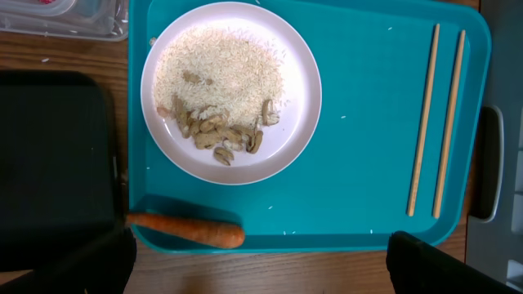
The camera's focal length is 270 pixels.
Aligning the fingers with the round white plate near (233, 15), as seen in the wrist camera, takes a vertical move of 0.074 meters up.
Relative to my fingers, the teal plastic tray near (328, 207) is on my right.
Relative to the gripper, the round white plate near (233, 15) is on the left.
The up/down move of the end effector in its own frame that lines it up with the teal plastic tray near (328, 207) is 0.140 meters down.
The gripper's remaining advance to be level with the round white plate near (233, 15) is 0.227 meters.
